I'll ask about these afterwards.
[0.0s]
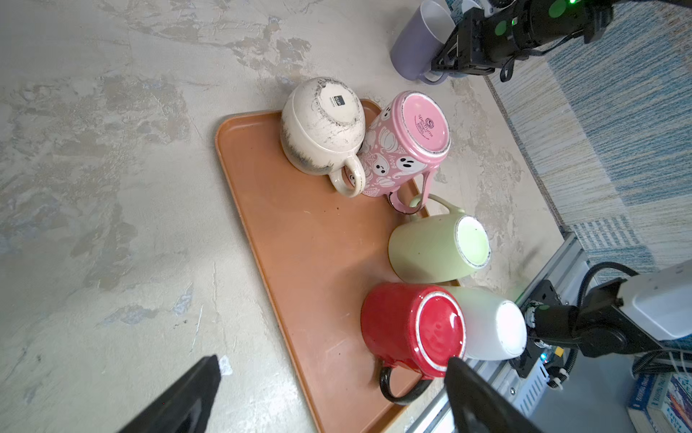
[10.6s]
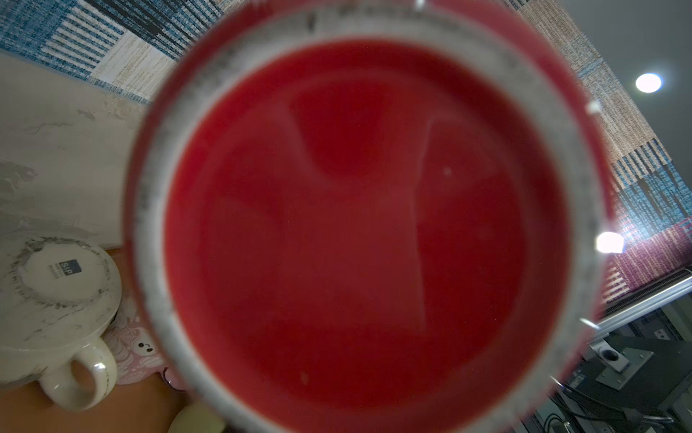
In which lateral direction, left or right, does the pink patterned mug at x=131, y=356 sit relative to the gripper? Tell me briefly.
Hmm, left.

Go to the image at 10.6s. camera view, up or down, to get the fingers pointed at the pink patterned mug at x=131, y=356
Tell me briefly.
Down, as the camera sees it.

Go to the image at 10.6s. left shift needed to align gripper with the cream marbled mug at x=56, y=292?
Yes

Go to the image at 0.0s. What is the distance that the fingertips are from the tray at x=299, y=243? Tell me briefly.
roughly 206 mm

